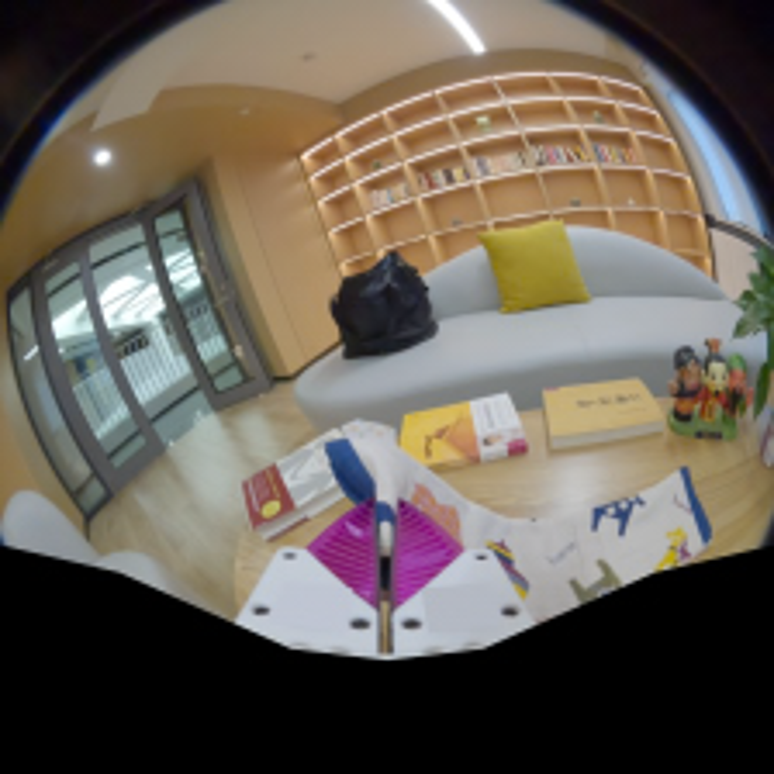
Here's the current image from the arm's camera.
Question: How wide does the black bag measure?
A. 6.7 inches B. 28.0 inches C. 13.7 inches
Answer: C.

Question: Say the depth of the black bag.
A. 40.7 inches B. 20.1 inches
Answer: A.

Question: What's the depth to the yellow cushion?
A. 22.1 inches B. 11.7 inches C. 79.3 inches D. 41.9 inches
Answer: D.

